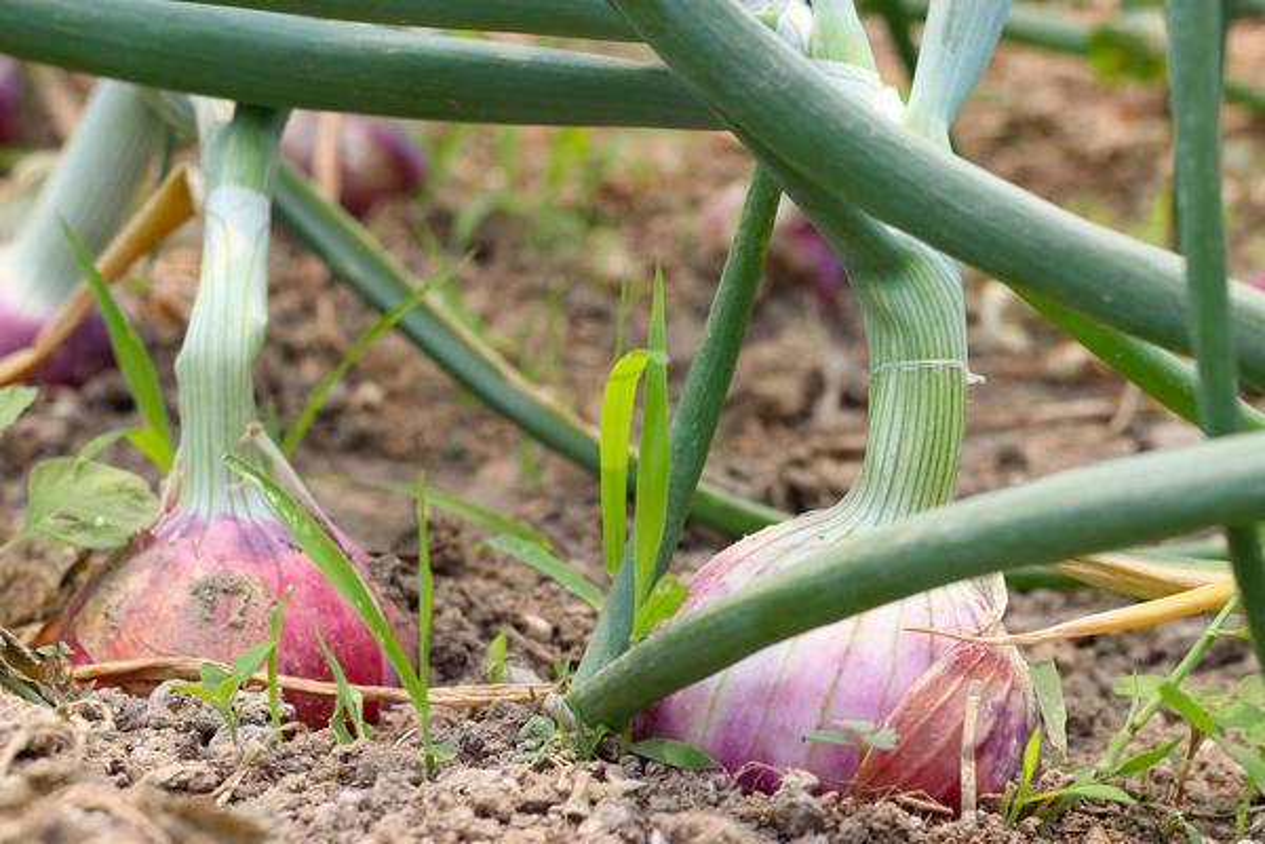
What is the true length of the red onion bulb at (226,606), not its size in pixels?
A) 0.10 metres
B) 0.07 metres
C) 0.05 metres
B

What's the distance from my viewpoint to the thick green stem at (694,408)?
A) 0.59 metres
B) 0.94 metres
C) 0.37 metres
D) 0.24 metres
A

